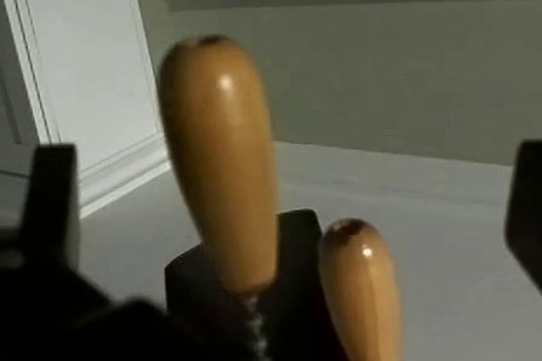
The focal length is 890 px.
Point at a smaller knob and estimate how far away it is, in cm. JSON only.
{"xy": [363, 301], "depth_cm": 18.1}
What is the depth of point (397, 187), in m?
1.624
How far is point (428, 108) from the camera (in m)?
1.581
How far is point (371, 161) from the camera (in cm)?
168.4
